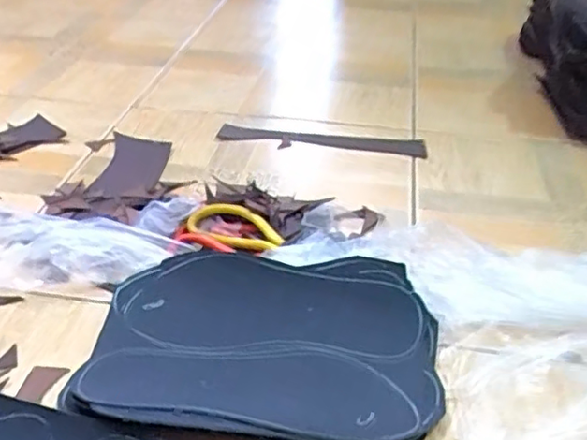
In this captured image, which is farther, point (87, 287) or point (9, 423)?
point (87, 287)

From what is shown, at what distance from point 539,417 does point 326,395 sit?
153mm

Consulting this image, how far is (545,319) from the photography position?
52.1 centimetres

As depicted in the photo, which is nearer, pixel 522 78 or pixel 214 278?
pixel 214 278

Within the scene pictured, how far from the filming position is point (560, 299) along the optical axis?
1.725ft

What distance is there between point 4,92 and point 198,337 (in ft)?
2.09

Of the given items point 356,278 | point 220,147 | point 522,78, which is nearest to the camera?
point 356,278

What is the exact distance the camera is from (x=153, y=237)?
572mm

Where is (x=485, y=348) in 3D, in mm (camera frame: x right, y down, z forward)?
(155, 104, 505)

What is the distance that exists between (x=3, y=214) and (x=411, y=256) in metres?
0.42

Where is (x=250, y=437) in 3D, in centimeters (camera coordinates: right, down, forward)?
(-2.8, 14.4, 40.9)

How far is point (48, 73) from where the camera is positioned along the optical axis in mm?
1028

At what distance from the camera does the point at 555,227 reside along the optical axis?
652 mm

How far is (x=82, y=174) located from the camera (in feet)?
2.36

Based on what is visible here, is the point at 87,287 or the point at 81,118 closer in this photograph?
the point at 87,287

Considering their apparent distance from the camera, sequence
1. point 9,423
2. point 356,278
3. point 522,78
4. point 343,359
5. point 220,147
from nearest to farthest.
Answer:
point 9,423
point 343,359
point 356,278
point 220,147
point 522,78

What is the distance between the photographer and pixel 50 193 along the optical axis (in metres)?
0.69

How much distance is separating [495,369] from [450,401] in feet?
0.15

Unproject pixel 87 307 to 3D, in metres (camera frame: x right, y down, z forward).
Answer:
(-0.182, 0.077, 0.546)

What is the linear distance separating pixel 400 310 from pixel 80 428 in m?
0.26

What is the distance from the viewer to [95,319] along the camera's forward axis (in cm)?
53.3

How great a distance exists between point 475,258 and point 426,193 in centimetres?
16.8

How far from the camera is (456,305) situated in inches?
20.67
